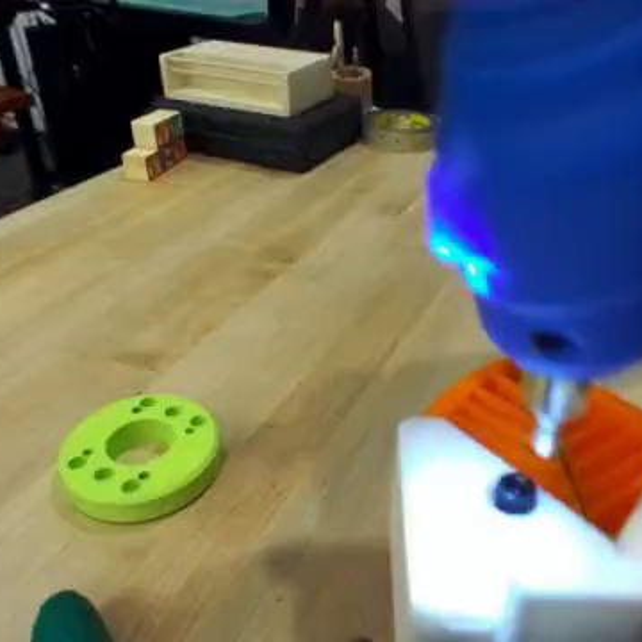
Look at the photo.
How long is the wooden box near (255, 79) please?
21.8 cm

how far away is the wooden box near (255, 79) from the camera in this shot
77.0 cm

